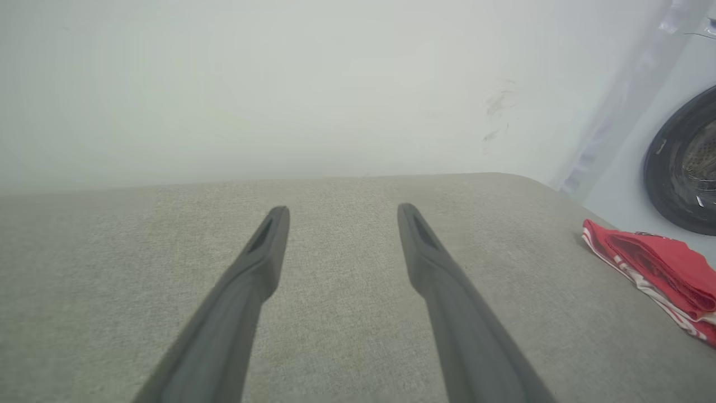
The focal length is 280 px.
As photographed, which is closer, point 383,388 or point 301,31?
point 383,388

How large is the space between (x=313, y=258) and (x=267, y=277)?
193 millimetres

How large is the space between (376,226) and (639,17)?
42.31 inches

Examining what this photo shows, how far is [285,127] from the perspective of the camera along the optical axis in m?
0.55

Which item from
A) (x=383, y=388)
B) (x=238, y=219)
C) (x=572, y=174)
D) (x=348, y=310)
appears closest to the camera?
(x=383, y=388)

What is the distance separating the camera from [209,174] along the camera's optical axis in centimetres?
53.9

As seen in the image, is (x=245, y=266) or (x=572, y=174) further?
(x=572, y=174)

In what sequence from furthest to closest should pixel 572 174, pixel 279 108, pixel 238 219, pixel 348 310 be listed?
pixel 572 174, pixel 279 108, pixel 238 219, pixel 348 310

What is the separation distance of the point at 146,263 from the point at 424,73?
59.5cm

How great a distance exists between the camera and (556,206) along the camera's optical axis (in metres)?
0.47

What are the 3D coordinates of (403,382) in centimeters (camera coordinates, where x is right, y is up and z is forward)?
(3.3, -13.1, 18.5)

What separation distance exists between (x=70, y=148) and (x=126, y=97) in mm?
131

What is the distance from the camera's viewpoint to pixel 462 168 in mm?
794

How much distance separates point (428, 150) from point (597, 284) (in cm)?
47.1

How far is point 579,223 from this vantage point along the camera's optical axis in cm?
42.7

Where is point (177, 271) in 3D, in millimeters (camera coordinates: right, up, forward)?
(-153, -69, 232)

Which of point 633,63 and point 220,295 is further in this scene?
point 633,63

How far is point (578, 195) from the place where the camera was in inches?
40.08

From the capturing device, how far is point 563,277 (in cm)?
30.4

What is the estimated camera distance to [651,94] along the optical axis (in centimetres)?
81.7

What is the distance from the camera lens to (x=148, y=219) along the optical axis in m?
0.29

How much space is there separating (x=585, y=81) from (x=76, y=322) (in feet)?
3.84

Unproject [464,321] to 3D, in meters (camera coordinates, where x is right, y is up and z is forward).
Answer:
(0.025, -0.029, 0.062)
